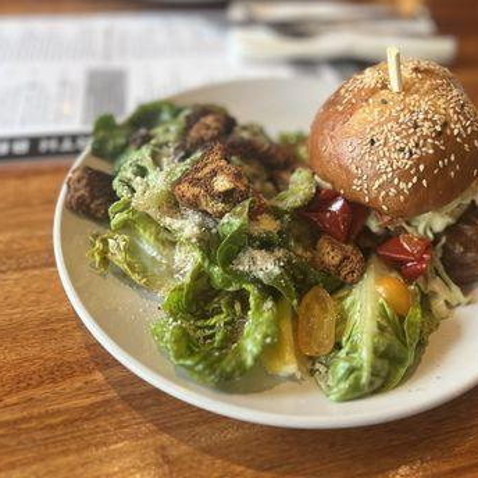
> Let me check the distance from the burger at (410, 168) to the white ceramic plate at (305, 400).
about 13.3 cm
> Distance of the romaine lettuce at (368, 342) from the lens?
about 44.3 cm
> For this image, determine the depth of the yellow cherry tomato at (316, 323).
about 46.5 cm
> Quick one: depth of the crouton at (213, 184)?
about 47.5 cm
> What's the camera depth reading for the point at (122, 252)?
about 47.5 cm
